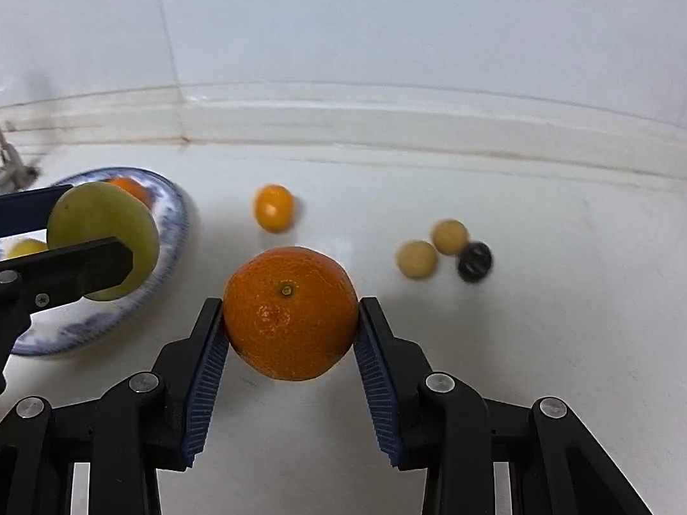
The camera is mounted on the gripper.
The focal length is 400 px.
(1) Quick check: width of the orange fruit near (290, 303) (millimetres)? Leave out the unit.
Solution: 37
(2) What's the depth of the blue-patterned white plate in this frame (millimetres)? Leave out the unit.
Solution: 234
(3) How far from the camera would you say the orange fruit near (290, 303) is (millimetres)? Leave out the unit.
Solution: 98
